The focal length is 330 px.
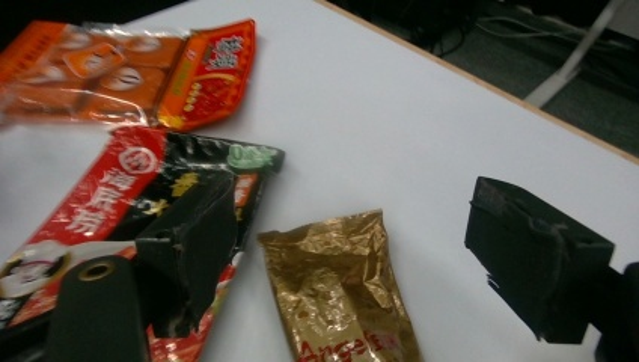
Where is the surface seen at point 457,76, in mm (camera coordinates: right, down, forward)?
(166, -125, 391)

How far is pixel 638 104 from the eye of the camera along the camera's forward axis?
1358mm

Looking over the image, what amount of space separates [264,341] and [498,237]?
0.178 meters

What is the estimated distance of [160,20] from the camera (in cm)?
44.7

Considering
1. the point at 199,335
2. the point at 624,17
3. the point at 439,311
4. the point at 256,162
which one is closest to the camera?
the point at 199,335

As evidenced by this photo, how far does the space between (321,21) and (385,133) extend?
0.224 metres

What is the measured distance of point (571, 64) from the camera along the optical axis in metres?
1.359

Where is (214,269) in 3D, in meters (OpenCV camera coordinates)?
(-0.025, 0.021, 0.078)

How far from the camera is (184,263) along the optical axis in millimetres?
64

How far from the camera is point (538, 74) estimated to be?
1468 mm

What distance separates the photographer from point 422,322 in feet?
0.729

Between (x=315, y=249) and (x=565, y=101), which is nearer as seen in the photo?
(x=315, y=249)

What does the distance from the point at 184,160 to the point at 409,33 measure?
61.27 inches

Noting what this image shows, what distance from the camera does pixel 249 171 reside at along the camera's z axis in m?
0.268

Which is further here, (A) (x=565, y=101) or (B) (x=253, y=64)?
(A) (x=565, y=101)

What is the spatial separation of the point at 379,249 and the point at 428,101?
8.03 inches

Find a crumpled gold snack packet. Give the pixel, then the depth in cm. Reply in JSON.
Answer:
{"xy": [339, 300], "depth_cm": 20.4}

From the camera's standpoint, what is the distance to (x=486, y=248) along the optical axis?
8.8 cm
